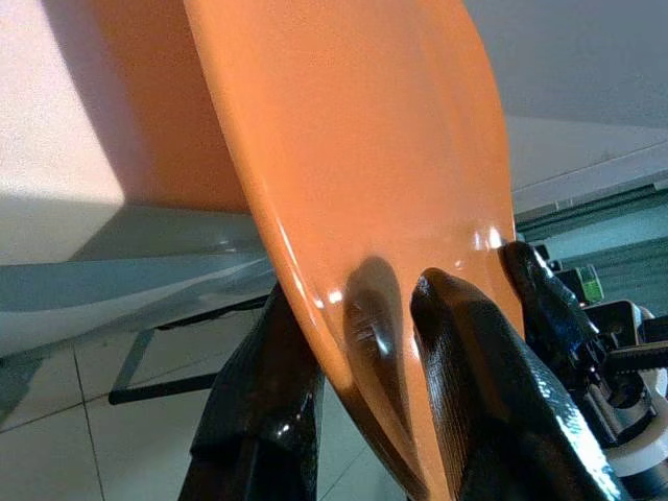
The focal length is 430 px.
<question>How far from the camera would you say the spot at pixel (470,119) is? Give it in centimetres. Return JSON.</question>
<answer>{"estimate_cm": 23.5}</answer>
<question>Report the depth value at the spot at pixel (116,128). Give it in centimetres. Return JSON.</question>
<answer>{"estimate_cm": 7.3}</answer>
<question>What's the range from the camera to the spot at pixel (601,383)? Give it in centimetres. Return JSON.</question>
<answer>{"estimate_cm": 20.5}</answer>
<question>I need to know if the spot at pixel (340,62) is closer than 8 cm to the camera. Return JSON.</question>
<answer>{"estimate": false}</answer>
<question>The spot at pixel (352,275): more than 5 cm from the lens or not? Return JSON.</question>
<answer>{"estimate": true}</answer>
